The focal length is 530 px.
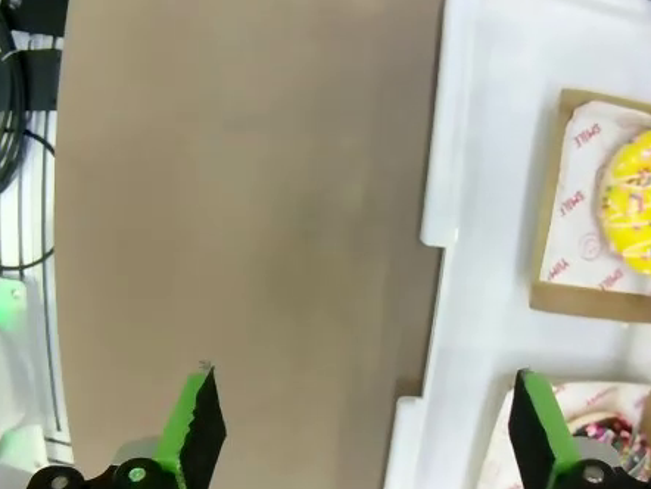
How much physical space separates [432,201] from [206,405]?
203 mm

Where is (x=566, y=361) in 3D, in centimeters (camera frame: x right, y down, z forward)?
(16.3, 8.0, 33.3)

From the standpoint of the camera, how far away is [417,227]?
0.325 meters

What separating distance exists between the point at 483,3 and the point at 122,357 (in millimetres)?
328

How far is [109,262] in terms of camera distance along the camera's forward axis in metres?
0.337

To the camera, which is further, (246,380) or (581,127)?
(246,380)

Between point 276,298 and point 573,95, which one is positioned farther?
point 276,298

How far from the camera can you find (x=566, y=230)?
31.7cm

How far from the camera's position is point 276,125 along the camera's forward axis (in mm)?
317

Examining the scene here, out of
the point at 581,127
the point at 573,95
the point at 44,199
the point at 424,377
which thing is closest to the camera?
the point at 573,95

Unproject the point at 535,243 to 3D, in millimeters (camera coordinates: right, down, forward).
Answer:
(130, 0, 315)

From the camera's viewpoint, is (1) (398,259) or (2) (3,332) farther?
(2) (3,332)

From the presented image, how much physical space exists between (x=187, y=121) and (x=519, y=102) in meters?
0.203

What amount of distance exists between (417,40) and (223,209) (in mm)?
158

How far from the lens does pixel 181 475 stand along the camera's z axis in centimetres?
10.0

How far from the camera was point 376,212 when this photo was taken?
0.324 meters

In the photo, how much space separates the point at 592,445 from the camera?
103mm

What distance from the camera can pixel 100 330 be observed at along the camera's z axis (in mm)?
346

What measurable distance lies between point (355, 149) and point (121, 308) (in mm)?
187

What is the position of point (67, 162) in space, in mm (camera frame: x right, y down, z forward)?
(-172, -54, 325)

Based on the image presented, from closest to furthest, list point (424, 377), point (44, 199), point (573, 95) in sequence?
point (573, 95) → point (424, 377) → point (44, 199)

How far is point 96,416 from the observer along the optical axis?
14.17 inches

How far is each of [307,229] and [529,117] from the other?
153 millimetres
